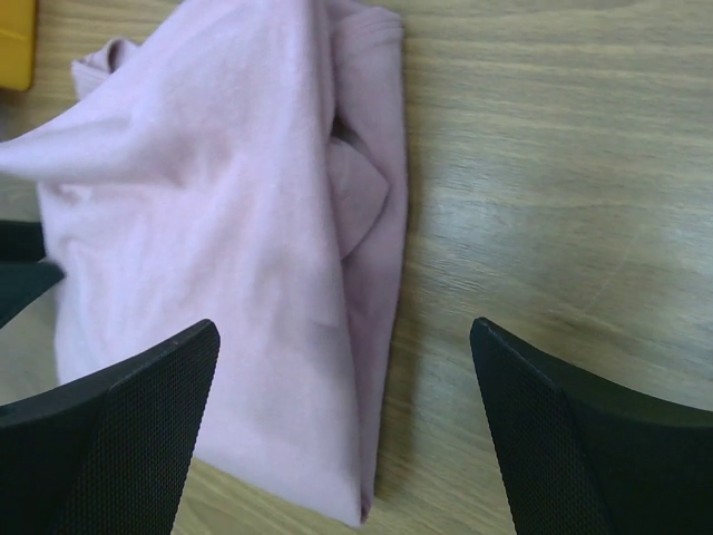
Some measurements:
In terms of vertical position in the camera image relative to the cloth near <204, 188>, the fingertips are further down.
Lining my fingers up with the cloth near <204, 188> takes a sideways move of 6.7 centimetres to the left.
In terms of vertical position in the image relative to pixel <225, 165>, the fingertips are further down.
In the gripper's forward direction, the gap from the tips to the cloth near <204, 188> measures 8.3 centimetres.
